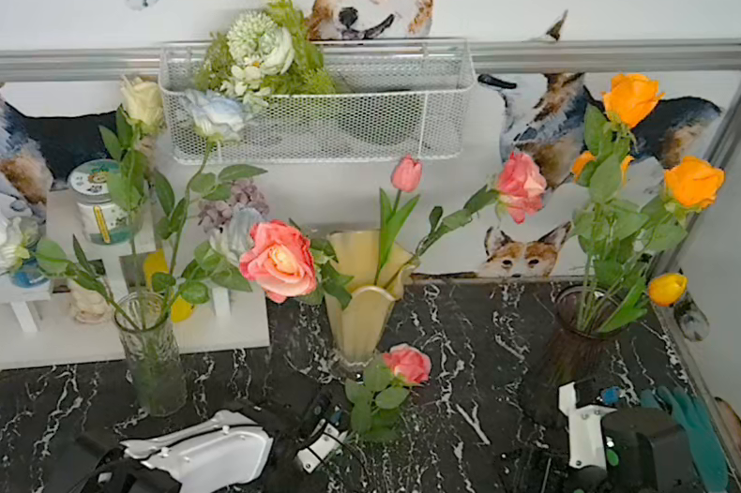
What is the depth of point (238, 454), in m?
0.649
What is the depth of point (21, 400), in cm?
108.9
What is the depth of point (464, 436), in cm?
104.7
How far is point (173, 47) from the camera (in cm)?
92.7
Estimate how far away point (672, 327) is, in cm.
124.6
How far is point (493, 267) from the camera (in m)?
1.266
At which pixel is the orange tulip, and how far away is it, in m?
(665, 291), 0.807 m
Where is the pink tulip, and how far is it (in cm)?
(405, 174), 90.5 cm
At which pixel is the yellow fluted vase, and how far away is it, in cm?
(360, 327), 100.7 cm
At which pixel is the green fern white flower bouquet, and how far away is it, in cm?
(268, 52), 78.9 cm
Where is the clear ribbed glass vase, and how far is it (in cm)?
(159, 381), 101.1 cm
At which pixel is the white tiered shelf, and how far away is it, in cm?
(102, 287), 91.6 cm
